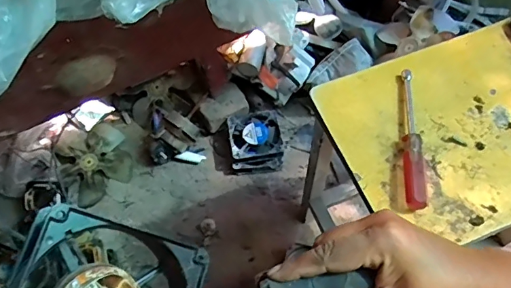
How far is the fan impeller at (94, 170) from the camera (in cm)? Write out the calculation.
Opposite edges: (68, 130), (93, 205)
Real size across the line of sight ≈ 17.4 cm
Apparent size = √((93 − 68)² + (205 − 130)²) = 79 px
Focal length ≈ 460 px
Depth = focal length × real size / apparent size = 460 × 17.4 / 79 = 101.3 cm
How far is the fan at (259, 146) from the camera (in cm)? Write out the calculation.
Opposite edges: (255, 112), (255, 173)
Real size across the line of sight ≈ 13.4 cm
Apparent size = 173 − 112 = 61 px
Depth = focal length × real size / apparent size = 460 × 13.4 / 61 = 101.0 cm
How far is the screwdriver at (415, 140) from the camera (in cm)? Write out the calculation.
Opposite edges: (407, 69), (417, 209)
Real size across the line of sight ≈ 15.8 cm
Apparent size = √((417 − 407)² + (209 − 69)²) = 140 px
Depth = focal length × real size / apparent size = 460 × 15.8 / 140 = 51.9 cm
